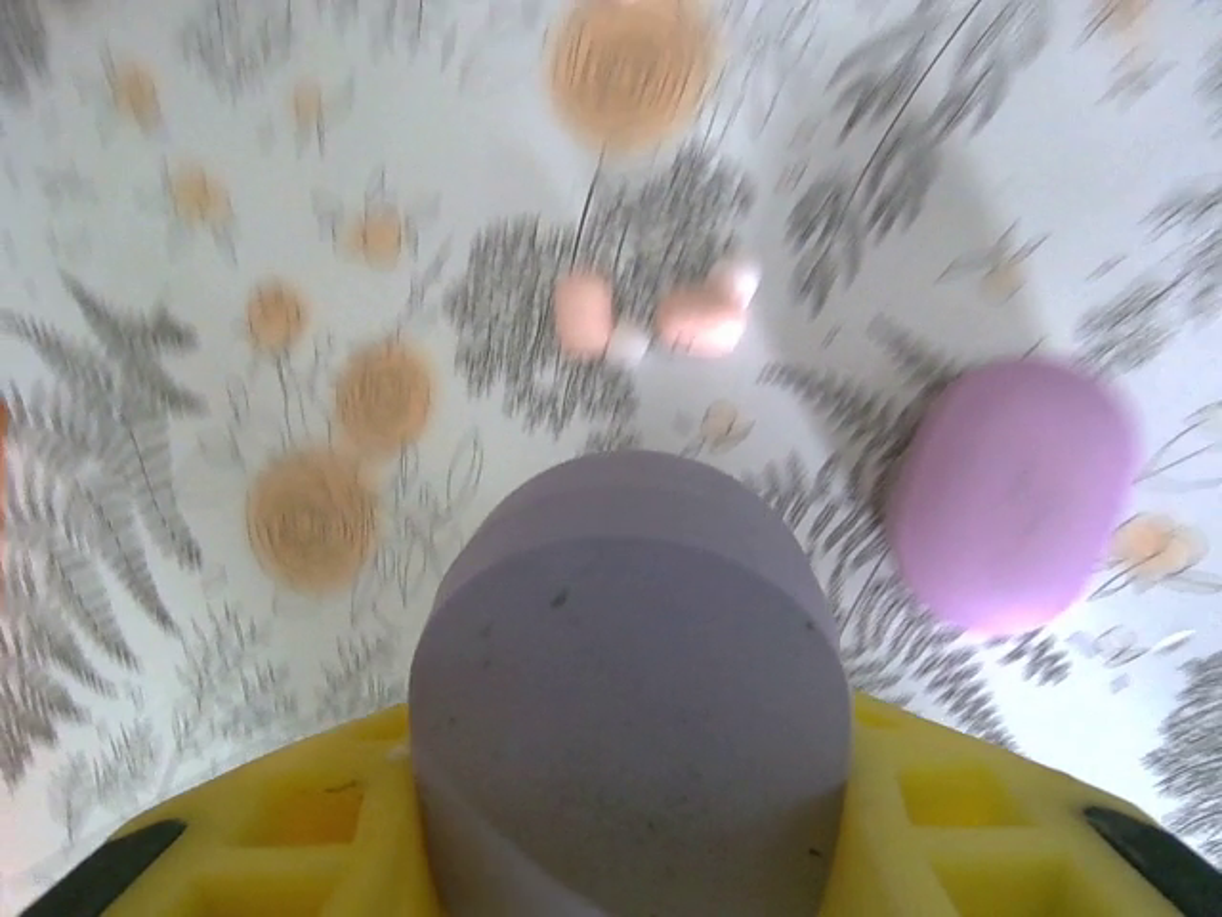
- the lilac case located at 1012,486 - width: 4.2 cm
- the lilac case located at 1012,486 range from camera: 14.8 cm
